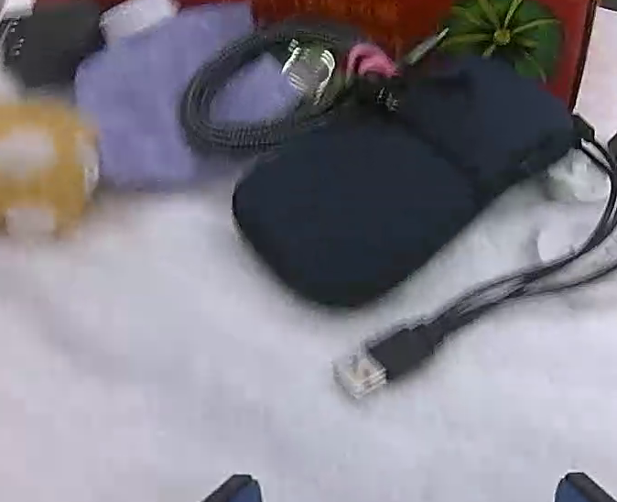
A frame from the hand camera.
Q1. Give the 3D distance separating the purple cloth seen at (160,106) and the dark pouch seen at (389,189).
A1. around 12.2 cm

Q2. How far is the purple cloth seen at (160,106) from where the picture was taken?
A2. around 29.7 cm

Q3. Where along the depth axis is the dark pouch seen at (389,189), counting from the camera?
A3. around 23.4 cm

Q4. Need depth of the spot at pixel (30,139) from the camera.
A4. around 24.3 cm

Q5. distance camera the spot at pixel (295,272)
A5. around 22.3 cm

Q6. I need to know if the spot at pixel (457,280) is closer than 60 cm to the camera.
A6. yes

